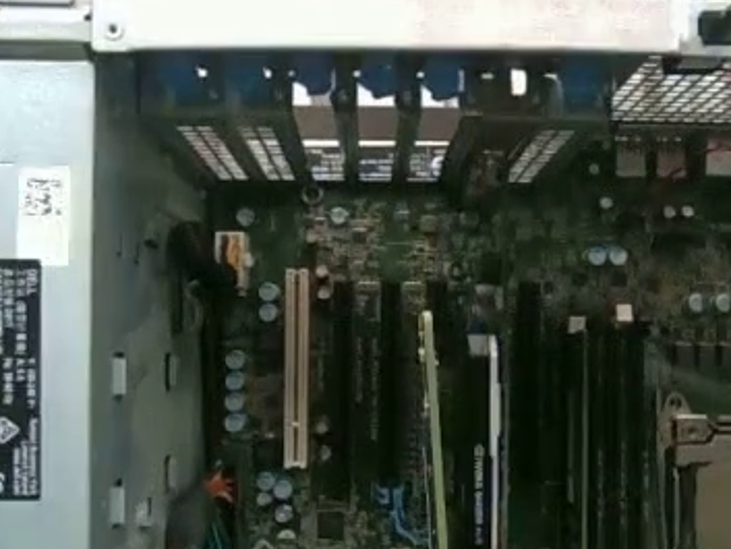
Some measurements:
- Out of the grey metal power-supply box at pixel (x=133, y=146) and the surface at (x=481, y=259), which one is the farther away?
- the surface at (x=481, y=259)
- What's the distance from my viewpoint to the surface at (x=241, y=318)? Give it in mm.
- 368 millimetres
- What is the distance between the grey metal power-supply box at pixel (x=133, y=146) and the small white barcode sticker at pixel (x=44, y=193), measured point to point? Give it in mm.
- 45 millimetres
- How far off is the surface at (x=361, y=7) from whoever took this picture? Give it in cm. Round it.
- 23 centimetres
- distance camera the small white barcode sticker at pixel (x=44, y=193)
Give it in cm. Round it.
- 23 centimetres
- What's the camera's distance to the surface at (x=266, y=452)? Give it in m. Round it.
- 0.36 metres
